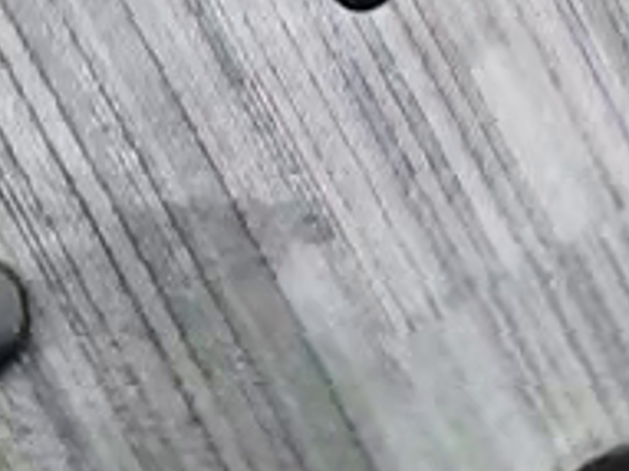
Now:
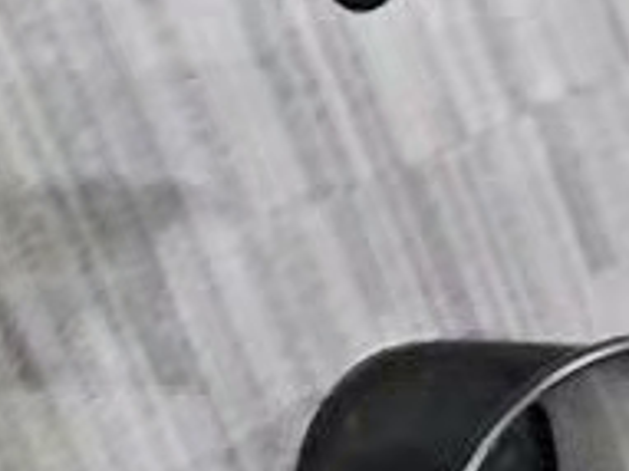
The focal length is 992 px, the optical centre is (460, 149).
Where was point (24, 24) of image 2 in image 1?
[95, 128]
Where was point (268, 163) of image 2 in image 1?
[391, 261]
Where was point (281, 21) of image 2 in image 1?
[386, 89]
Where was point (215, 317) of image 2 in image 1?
[350, 460]
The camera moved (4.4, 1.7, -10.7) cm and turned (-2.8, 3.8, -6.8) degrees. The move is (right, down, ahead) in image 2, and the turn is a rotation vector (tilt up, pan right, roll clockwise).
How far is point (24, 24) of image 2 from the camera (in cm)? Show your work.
Match in image 1: (95, 128)
Lens distortion: small
Without the rotation = (95, 128) rotated by (2.8, -3.8, 6.8) degrees = (25, 30)
Shift in y = 30 − 24 = 6 px, too small to triangulate
Depth ≈ 54.7 cm
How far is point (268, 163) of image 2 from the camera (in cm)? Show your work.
Match in image 1: (391, 261)
Lens distortion: small
Without the rotation = (391, 261) rotated by (2.8, -3.8, 6.8) degrees = (315, 200)
Shift in x = 315 − 268 = 47 px
Pixels from centre = 315 − 460 = -145 px
Depth = (focal length × move right − pixels from centre × move ahead) ÷ shift = (992 × 4.4 − (-145) × (-10.7)) ÷ 47 = (4364.8 − 1551.5) ÷ 47 = 2813.3 ÷ 47 = 59.9 cm
